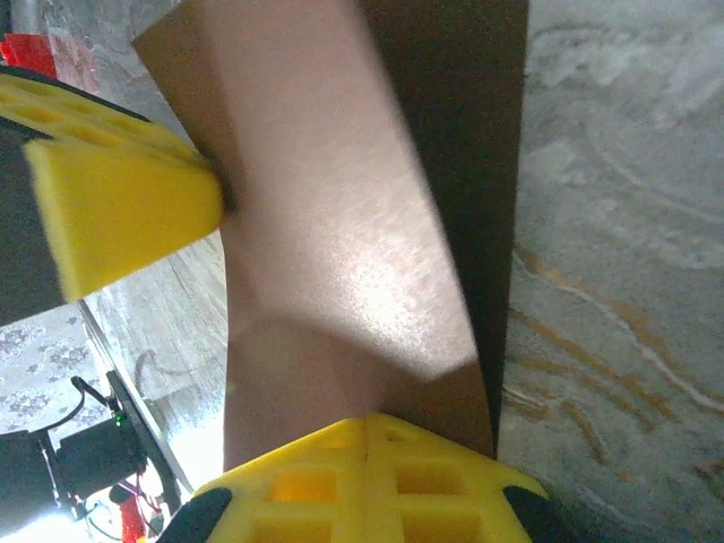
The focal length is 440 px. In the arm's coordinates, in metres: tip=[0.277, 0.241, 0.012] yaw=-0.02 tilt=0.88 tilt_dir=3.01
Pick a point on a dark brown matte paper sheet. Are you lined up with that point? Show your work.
Dark brown matte paper sheet: at (351, 327)
Where the gripper would land if lowered vertically: (378, 433)
Gap right in the picture ≈ -0.006 m
Gap up in the picture ≈ 0.024 m
Picture right, in the arm's axes = (cos(yaw), sin(yaw)) = (cos(-0.02), sin(-0.02)) = (1.000, -0.020)
Picture up, in the arm's axes = (-sin(yaw), cos(yaw)) = (0.020, 1.000)
Move = gap right · picture right + gap up · picture up = -0.006 · (1.000, -0.020) + 0.024 · (0.020, 1.000) = (-0.006, 0.024) m
Goal = tip + move = (0.277, 0.241) + (-0.006, 0.024) = (0.271, 0.265) m
Distance to move = √((-0.006)² + 0.024²) = 0.025 m
Lined up (within 0.02 m)? 0.025 ≥ 0.02, so no
